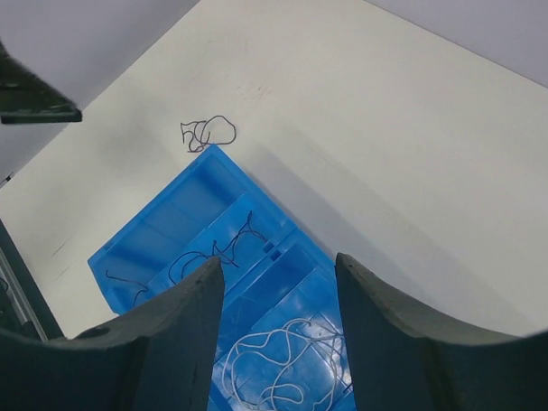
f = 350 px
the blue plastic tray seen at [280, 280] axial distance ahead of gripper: 11.6 cm.
